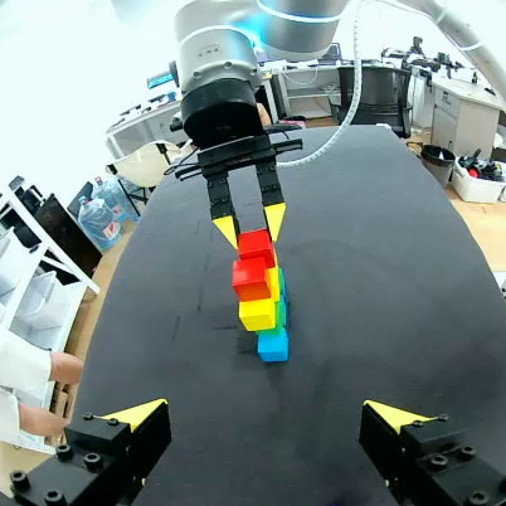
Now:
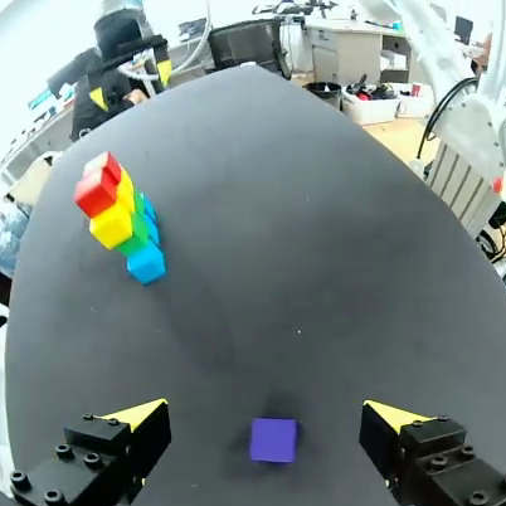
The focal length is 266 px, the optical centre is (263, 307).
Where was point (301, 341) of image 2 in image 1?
hidden
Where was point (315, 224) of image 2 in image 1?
[422, 359]
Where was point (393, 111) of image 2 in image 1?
[497, 194]
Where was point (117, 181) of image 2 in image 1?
[271, 271]
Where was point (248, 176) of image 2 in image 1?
[378, 284]
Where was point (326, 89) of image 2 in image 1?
[440, 157]
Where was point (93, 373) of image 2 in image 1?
[193, 419]
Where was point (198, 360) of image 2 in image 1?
[297, 446]
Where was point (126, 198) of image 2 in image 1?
[275, 287]
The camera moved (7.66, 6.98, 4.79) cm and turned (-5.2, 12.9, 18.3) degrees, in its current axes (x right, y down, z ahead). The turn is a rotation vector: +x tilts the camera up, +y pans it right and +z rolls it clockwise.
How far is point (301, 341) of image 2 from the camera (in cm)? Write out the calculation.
Match in image 1: hidden, so can't triangulate
Estimated depth ≈ 21.9 cm
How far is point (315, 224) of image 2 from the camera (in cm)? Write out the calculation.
Match in image 1: (422, 359)
Lens distortion: too large to triangulate
Estimated depth ≈ 26.4 cm
